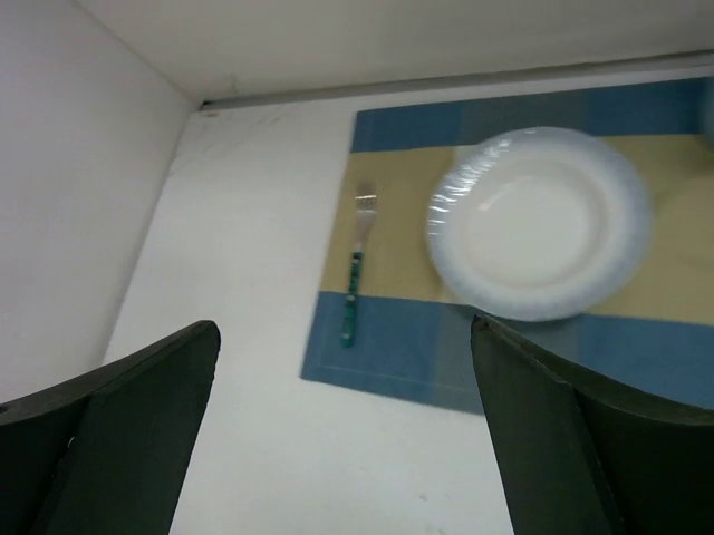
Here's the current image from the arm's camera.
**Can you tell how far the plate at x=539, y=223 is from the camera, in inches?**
18.0 in.

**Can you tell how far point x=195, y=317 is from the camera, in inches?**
24.7 in.

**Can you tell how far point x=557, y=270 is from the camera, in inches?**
17.1 in.

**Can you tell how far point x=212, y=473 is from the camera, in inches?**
21.2 in.

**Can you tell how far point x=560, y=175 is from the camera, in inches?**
17.9 in.

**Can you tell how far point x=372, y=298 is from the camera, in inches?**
20.5 in.

